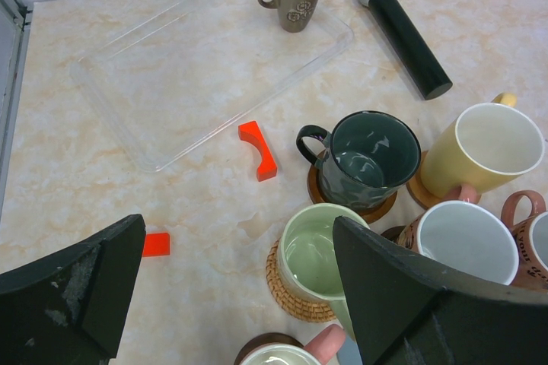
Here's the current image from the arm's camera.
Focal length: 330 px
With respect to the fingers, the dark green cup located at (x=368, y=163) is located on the right.
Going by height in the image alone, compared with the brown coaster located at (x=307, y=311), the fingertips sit higher.
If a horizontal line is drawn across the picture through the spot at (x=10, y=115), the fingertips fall below it.
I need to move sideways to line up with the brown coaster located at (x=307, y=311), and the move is 7.8 centimeters right.
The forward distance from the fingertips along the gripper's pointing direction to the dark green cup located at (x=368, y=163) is 20.2 centimeters.
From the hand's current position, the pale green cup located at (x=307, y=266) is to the right.
